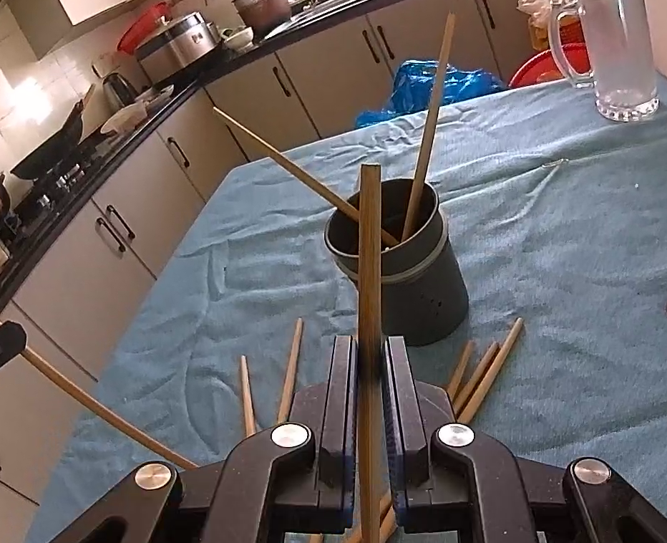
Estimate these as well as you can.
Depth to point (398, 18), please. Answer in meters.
1.28 meters
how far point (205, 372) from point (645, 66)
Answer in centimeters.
56 centimeters
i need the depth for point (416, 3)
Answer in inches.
48 inches
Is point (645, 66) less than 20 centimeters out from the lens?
no
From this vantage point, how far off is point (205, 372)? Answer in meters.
0.41 meters
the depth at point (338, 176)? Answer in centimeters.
57 centimeters
